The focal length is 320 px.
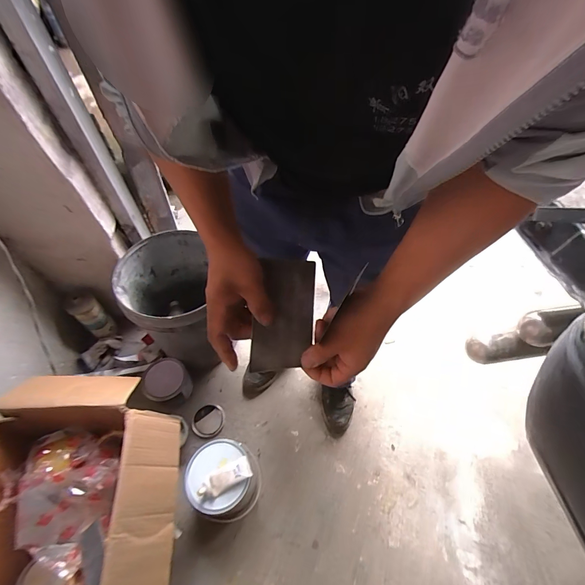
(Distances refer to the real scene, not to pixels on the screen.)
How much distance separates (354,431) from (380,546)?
0.928ft

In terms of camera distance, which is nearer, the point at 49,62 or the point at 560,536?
the point at 49,62

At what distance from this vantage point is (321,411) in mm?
1030

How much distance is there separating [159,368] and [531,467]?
1159 mm

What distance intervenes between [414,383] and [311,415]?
372 millimetres

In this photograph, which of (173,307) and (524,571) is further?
(173,307)

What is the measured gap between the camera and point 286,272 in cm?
39.7

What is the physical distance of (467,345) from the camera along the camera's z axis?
2.378 ft

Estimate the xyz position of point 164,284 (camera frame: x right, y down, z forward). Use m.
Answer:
(-0.435, -0.026, 1.088)

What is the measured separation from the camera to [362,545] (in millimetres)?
838

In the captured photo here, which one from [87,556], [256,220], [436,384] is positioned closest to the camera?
[256,220]

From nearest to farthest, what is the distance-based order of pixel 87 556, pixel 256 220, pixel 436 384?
1. pixel 256 220
2. pixel 87 556
3. pixel 436 384

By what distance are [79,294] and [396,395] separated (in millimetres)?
1041

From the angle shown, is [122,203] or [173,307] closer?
[122,203]

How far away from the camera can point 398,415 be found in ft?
3.383

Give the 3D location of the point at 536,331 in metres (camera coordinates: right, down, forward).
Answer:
(0.492, 0.078, 0.649)

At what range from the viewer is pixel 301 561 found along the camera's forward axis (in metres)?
0.818

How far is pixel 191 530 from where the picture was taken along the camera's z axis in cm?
82.5

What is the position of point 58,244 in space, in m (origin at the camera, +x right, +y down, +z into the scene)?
(-0.603, -0.123, 0.828)

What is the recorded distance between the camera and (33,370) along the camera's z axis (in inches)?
35.43

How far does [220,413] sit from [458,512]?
2.412 feet

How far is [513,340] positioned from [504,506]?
533 millimetres

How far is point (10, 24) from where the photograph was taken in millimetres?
549
